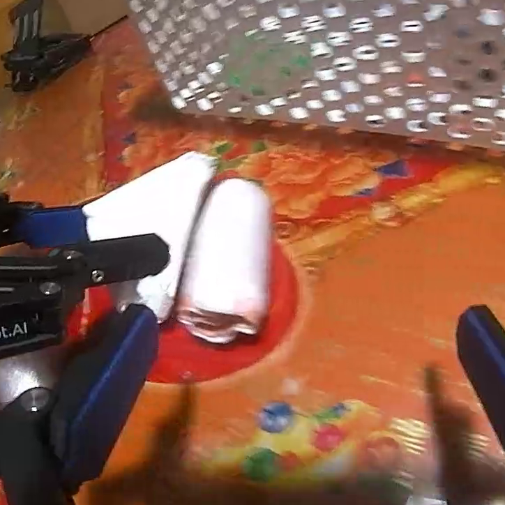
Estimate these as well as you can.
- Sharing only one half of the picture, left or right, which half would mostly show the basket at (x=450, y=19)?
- Right.
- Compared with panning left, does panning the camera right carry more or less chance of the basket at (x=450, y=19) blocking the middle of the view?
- More.
